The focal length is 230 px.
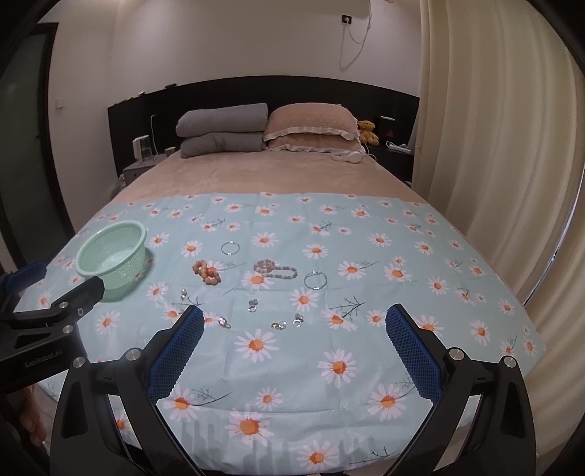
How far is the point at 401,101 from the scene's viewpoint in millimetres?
1594

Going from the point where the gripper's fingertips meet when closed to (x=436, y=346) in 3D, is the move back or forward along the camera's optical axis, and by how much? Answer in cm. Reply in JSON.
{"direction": "back", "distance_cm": 5.9}

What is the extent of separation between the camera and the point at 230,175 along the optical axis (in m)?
0.994

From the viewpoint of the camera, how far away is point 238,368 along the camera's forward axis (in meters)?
0.293

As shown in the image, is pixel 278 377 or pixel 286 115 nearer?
pixel 278 377

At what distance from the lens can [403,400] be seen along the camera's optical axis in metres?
0.245

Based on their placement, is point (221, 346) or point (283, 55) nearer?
point (221, 346)

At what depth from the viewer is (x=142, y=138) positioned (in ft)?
4.683

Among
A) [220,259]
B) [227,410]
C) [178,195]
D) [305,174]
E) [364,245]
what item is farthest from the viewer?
[305,174]

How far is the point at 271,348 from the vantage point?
32.7cm

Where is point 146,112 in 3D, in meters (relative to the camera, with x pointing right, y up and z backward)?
(-1.371, 1.232, -1.513)

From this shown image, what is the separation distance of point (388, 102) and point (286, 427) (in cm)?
223.4

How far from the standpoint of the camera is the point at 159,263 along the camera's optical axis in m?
0.472

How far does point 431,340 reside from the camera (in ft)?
0.242

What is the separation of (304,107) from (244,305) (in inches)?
59.44

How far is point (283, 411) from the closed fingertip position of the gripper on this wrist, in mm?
227

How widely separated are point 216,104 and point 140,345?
6.219 feet

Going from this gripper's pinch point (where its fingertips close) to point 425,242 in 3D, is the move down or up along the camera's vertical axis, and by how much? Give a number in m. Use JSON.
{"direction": "up", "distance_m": 0.040}

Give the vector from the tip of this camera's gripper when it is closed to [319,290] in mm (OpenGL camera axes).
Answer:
(51, -56, -303)

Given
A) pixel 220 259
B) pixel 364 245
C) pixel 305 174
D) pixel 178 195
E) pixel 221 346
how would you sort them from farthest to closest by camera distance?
pixel 305 174 → pixel 178 195 → pixel 364 245 → pixel 220 259 → pixel 221 346

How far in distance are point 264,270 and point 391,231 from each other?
0.385 metres

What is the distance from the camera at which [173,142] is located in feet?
5.617

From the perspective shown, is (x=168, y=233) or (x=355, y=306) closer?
(x=355, y=306)

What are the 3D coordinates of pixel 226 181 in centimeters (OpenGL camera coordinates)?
(-28.7, 27.1, -92.3)

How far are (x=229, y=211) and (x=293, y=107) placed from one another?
1193mm

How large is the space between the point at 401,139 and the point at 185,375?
2214mm

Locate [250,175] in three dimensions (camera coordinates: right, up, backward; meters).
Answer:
(-0.189, 0.309, -0.981)
